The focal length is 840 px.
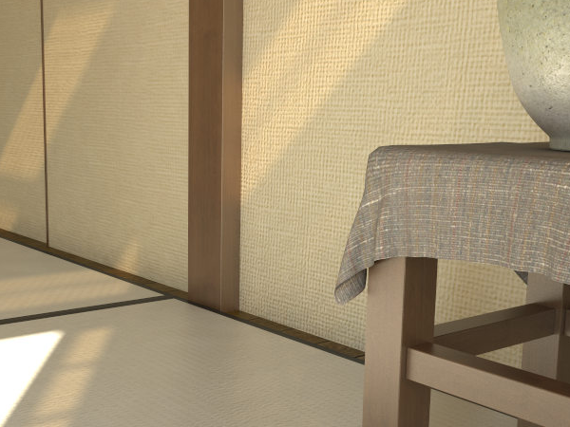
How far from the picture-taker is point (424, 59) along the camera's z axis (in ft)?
6.82

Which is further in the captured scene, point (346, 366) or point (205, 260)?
point (205, 260)

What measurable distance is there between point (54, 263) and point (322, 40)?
1618 millimetres

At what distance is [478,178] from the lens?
1163mm

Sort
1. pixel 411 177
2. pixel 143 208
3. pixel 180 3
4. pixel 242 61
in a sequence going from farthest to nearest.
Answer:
pixel 143 208 > pixel 180 3 > pixel 242 61 > pixel 411 177

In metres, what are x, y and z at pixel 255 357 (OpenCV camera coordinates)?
(-0.08, 0.38, 2.19)

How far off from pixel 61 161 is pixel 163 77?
36.1 inches

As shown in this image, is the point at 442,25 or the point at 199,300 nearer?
the point at 442,25

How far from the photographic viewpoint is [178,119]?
2.93 m

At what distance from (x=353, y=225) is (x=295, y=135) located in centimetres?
115

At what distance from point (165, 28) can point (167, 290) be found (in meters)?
0.92

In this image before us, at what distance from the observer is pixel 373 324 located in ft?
4.43

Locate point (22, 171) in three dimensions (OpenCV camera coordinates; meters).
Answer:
(-1.28, -0.21, 4.07)

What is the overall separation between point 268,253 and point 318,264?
0.23 m

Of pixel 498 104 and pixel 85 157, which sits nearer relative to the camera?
pixel 498 104

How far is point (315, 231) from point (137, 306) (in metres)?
0.68

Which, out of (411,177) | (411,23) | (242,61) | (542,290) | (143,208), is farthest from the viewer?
(143,208)

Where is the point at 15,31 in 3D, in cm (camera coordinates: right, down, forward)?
(-129, -87, 400)

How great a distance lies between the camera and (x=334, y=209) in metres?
2.35

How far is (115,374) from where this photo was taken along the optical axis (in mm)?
2017

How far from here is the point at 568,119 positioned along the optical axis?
1215mm

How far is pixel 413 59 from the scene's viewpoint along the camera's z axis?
6.90 ft

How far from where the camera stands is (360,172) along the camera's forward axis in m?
2.27
